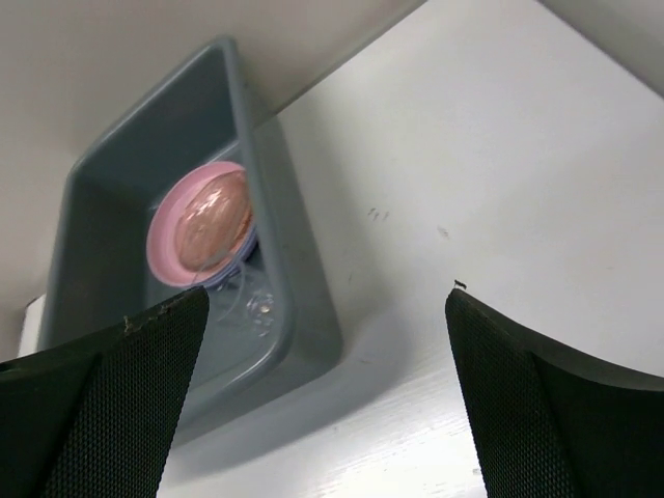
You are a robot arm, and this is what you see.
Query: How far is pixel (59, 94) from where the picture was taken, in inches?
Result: around 23.2 inches
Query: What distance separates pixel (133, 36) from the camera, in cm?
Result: around 55.7 centimetres
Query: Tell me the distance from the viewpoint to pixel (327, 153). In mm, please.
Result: around 571 millimetres
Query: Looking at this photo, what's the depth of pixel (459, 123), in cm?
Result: around 47.6 centimetres
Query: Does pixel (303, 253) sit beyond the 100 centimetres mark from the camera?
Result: no
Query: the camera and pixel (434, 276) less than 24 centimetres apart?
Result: no
